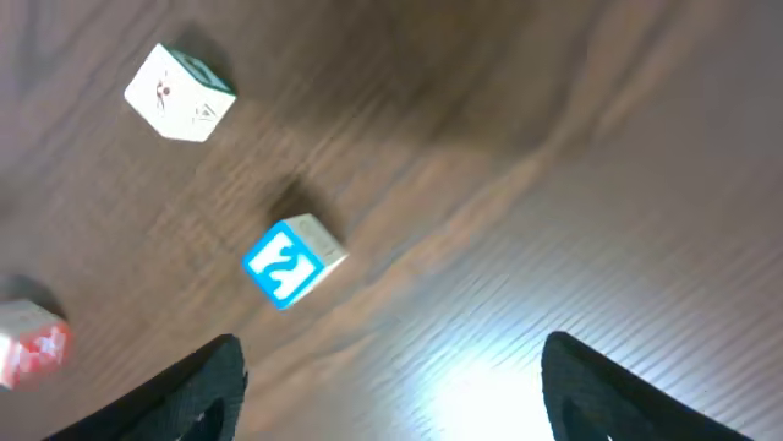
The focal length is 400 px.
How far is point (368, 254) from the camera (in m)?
0.197
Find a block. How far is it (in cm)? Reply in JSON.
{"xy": [33, 331], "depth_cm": 22.6}
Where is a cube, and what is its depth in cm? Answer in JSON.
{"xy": [178, 93], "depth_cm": 17.7}
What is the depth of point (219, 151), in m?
0.208
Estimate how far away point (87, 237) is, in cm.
23.3
